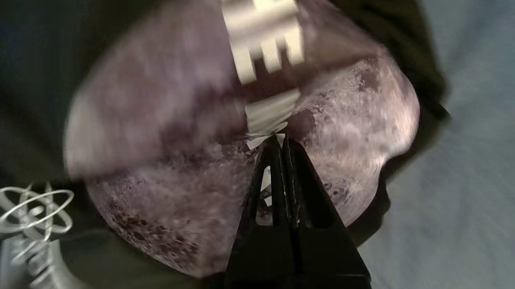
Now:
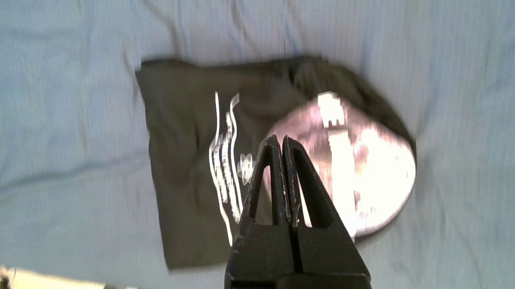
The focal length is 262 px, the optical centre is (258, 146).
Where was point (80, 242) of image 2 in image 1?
out of view
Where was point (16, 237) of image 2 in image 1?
out of view
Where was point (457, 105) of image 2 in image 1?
out of view
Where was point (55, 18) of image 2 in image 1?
out of view
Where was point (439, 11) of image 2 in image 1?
out of view
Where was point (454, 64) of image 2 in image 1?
out of view
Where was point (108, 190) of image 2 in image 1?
out of view
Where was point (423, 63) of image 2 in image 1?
out of view
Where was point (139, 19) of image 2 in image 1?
out of view
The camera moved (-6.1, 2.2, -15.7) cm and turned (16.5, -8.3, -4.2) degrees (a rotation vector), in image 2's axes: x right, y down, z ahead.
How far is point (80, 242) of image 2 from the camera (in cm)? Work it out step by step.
Match in image 1: out of view, so can't triangulate
Estimated depth ≈ 34.2 cm
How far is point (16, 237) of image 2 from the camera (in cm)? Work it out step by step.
Match in image 1: out of view, so can't triangulate
Estimated depth ≈ 36.5 cm
